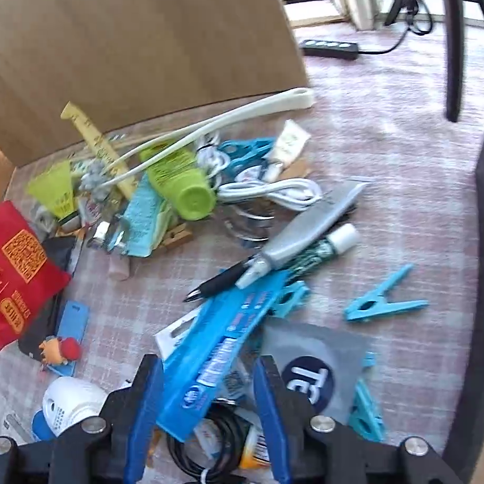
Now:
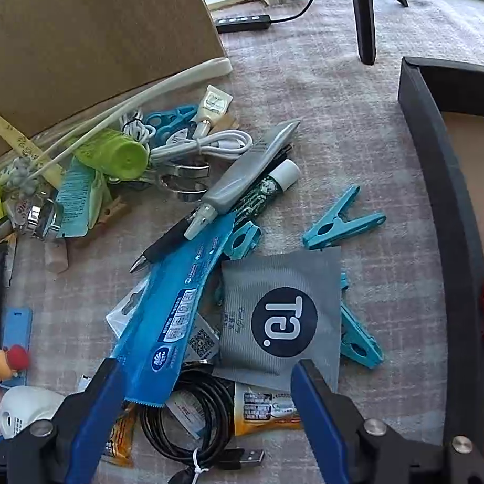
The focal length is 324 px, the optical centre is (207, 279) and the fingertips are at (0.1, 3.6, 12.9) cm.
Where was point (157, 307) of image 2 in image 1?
[201, 345]
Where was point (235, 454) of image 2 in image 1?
[238, 481]
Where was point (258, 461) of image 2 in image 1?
out of view
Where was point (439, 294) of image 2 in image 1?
[456, 389]
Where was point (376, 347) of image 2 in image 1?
[381, 426]
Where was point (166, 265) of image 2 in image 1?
[217, 305]
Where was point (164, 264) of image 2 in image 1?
[215, 302]
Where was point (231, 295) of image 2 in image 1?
[267, 350]
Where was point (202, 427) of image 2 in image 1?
[217, 451]
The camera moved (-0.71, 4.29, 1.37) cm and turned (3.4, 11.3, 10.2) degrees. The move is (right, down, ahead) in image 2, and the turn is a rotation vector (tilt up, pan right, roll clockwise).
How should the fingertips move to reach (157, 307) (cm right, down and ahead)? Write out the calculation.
Same point in image 1: (201, 345)
Lens distortion: small
Without the rotation = (201, 345) rotated by (-3.4, -11.3, -10.2) degrees = (150, 373)
Parallax in y = 373 − 307 = 66 px
Pixels from centre = 373 − 279 = 94 px
Depth = (focal length × move down − pixels from centre × move ahead) ÷ parallax = (324 × 4.29 − 94 × 1.37) ÷ 66 = (1389.96 − 128.78) ÷ 66 = 1261.18 ÷ 66 = 19.1 cm
Right of the camera = (x − centre x) × depth ÷ focal length = (157 − 207) × 19.1 ÷ 324 = -2.9 cm
Down from the camera = (y − centre y) × depth ÷ focal length = (307 − 279) × 19.1 ÷ 324 = 1.7 cm
Offset = (right, down, depth) − fingertips = (-2.9, 1.7, 19.1) − (0.1, 3.6, 12.9) = (-3.0, -1.9, 6.2) cm
Between the fingers? no
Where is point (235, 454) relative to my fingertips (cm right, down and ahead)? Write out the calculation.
Same point in image 1: (238, 481)
Lens distortion: too large to triangulate
Depth by eye ≈ 16.4 cm
Right of the camera ≈ 1.6 cm
Down from the camera ≈ 9.9 cm
Offset = (right, down, depth) − fingertips = (1.6, 9.9, 16.4) − (0.1, 3.6, 12.9) = (1.5, 6.3, 3.5) cm
Between the fingers? no
